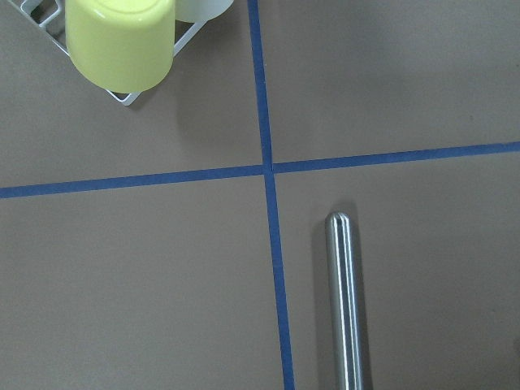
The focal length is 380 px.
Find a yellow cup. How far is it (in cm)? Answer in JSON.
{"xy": [119, 40], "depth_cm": 22.3}
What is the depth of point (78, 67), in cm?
26.8
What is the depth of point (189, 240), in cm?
35.9
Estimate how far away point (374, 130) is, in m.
0.369
